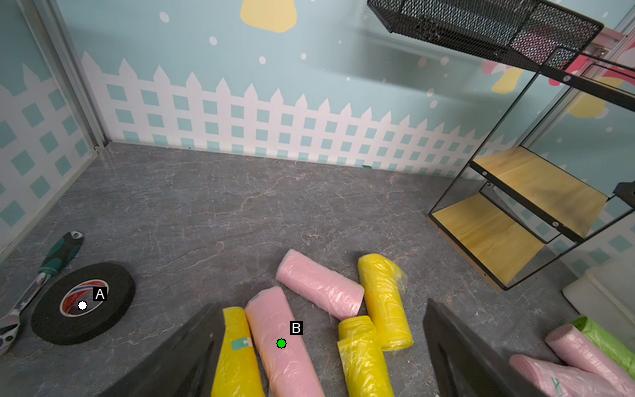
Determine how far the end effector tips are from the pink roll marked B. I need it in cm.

About 21.3 centimeters

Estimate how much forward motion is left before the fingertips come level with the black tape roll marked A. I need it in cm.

About 12.6 centimeters

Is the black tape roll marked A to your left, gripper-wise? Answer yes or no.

Yes

